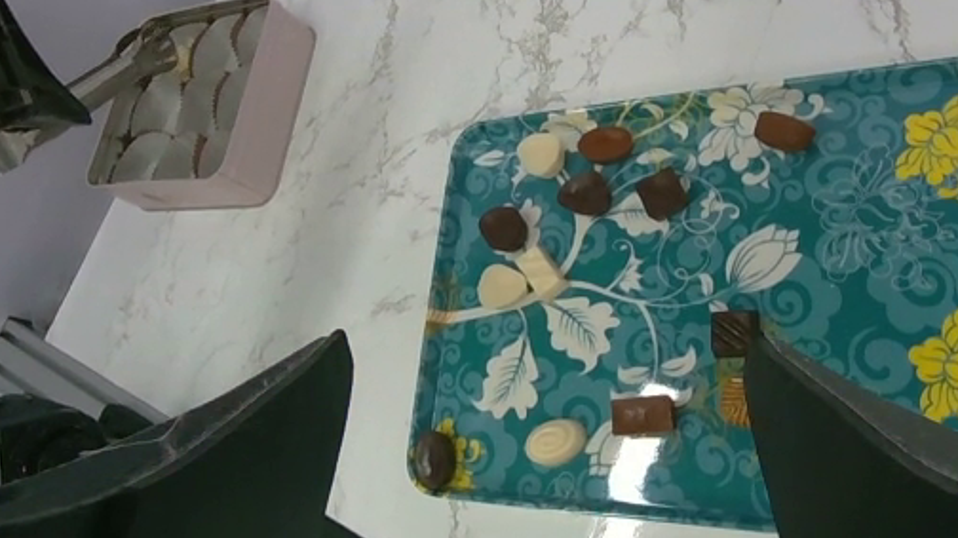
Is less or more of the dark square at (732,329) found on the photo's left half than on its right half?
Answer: Less.
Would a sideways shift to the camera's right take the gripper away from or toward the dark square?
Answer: Toward.
